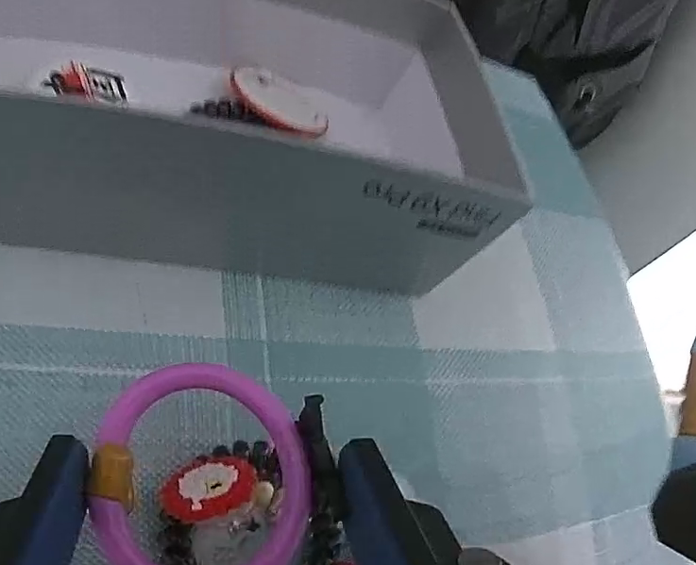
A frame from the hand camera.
Identify whichever of the surface at (x=382, y=489) and the surface at (x=160, y=510) lies farther from the camera. Tell me briefly. Answer: the surface at (x=160, y=510)
Work out how far the surface at (x=157, y=123) is from the camera's viewpoint. Answer in centimetres. Tell me briefly. Answer: Roughly 11.7 centimetres.
How much distance separates the camera from the surface at (x=487, y=169), in centimetres? Answer in a sentence. Answer: The depth is 18.7 centimetres.
How far away does the surface at (x=201, y=411) sit from the point where this was shot, in centimetres? Answer in a sentence. Answer: I'd estimate 15.6 centimetres.
